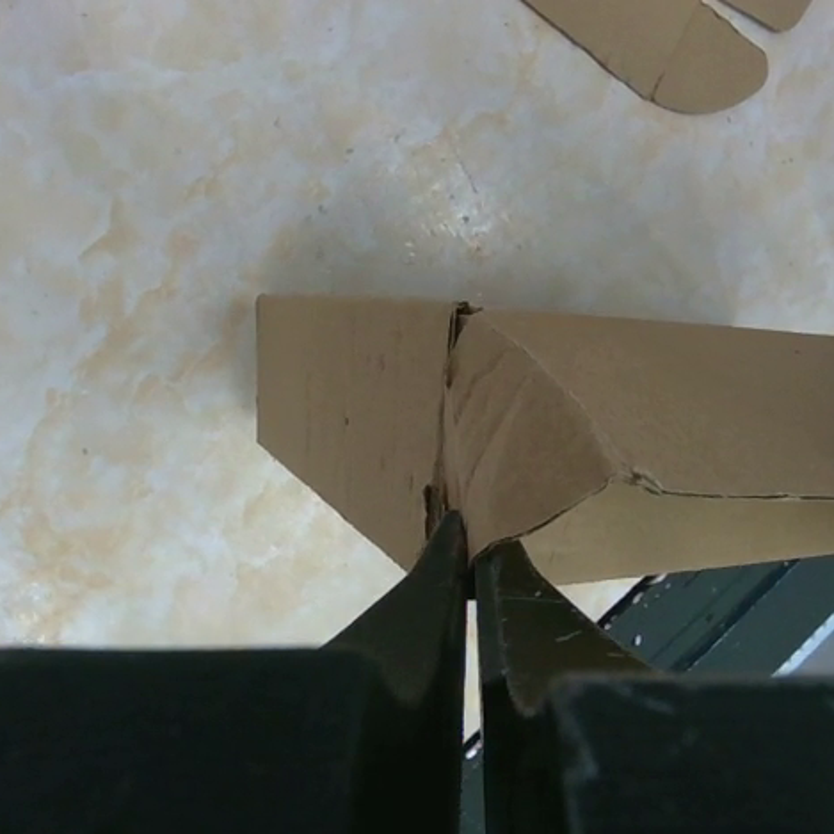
Q1. The paper box at (655,445) — depth? Roughly is fine. Say it as you would aloud.
A1. thirteen centimetres

Q2. Should the jaws be shifted right to match up with the paper box at (655,445)?
A2. yes

